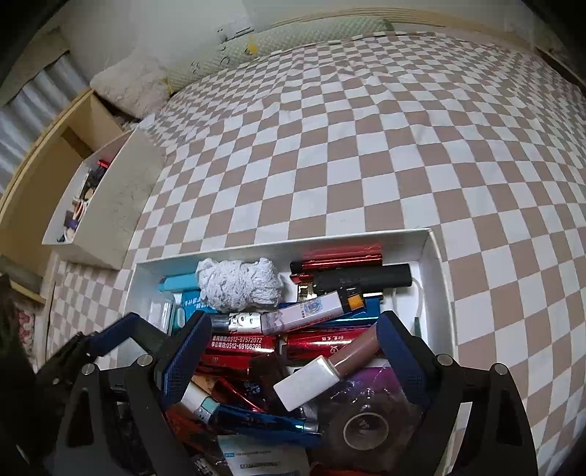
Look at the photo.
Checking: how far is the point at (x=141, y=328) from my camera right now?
The depth is 14.1 centimeters.

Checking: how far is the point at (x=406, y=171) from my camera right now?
The depth is 22.0 centimeters.

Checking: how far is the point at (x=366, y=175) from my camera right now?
The depth is 23.4 centimeters.

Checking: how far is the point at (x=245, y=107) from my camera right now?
The depth is 39.0 centimeters.

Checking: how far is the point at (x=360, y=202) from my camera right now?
The depth is 22.2 centimeters.

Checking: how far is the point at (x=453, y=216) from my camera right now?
The depth is 18.3 centimeters.

